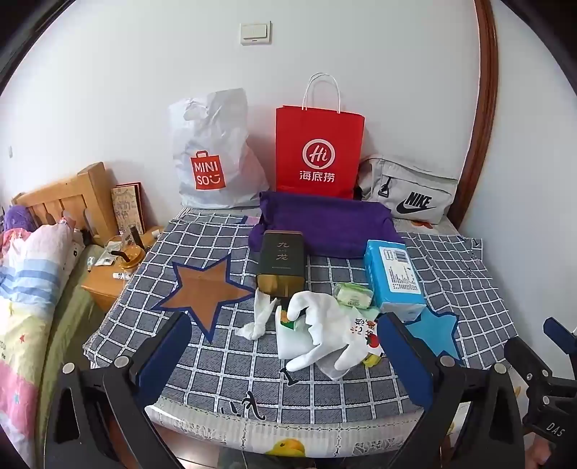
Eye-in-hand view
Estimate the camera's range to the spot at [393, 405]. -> 0.233 m
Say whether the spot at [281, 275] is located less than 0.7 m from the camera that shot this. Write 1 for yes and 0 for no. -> 1
